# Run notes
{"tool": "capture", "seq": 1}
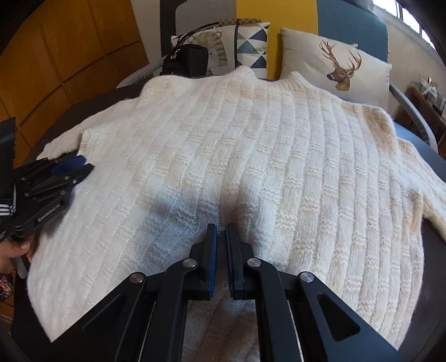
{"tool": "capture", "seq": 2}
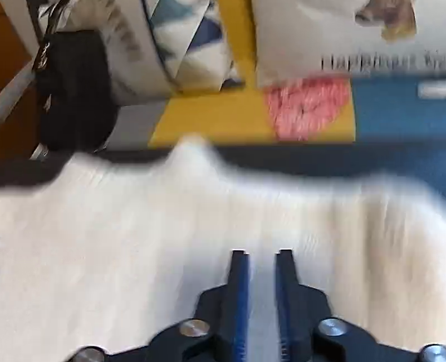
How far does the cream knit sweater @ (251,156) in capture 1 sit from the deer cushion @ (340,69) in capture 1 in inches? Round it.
Somewhere around 25 in.
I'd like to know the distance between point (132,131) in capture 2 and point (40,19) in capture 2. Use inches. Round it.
About 17 in apart.
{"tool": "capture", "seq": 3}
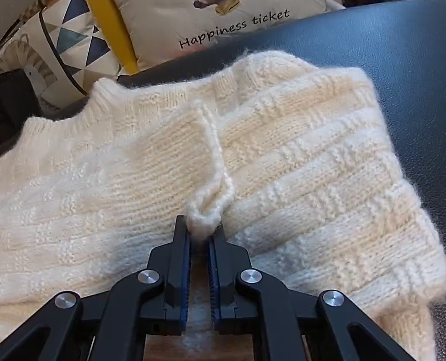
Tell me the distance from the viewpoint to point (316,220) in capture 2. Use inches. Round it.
It's 7 in away.
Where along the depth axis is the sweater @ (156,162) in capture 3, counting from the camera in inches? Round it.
Maybe 5 in.
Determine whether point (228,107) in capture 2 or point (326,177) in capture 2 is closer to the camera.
It looks like point (326,177) in capture 2 is nearer.
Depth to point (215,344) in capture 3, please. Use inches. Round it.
3 in from the camera.
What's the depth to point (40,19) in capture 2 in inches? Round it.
29 in or so.
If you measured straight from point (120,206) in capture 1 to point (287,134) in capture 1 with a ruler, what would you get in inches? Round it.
About 7 in apart.
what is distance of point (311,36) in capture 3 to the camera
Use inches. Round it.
8 in from the camera.
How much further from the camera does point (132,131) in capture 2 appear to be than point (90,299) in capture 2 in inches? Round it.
Just about 20 in.
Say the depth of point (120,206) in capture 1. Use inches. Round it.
About 5 in.
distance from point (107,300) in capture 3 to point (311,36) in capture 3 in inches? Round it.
Approximately 10 in.
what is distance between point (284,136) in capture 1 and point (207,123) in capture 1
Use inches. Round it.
4 in or so.
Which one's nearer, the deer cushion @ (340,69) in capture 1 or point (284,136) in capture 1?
Should be point (284,136) in capture 1.
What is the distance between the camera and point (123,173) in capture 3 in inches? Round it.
The depth is 5 in.
